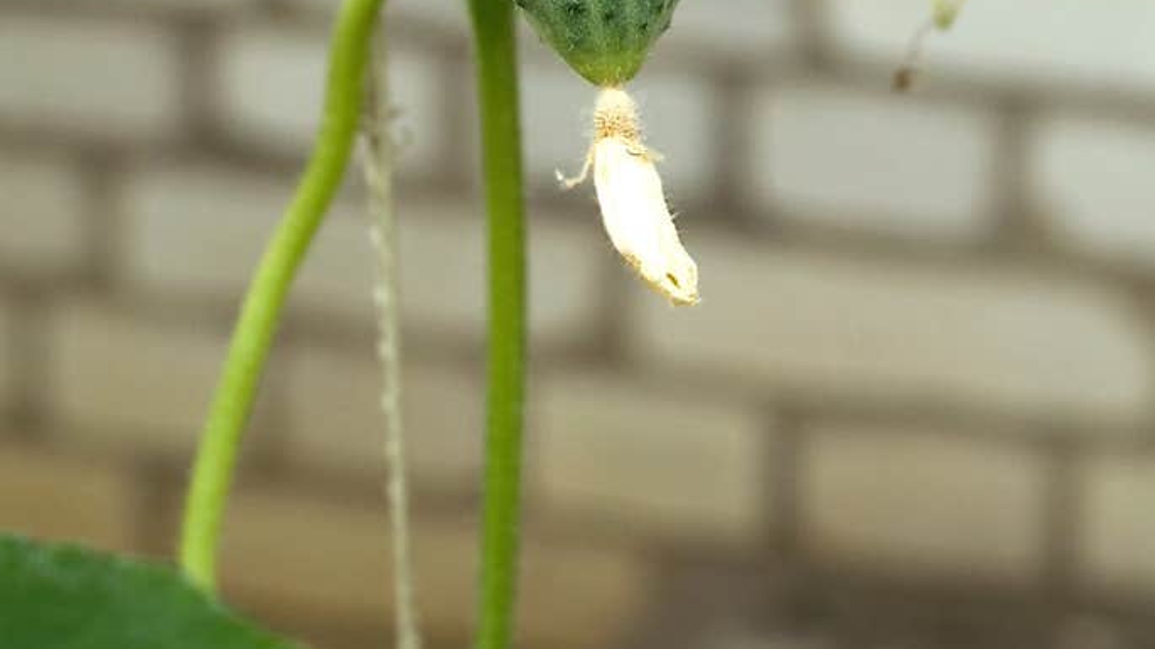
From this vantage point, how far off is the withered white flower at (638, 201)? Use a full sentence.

The z-distance from the camera to the withered white flower at (638, 201) is 55.6 centimetres.

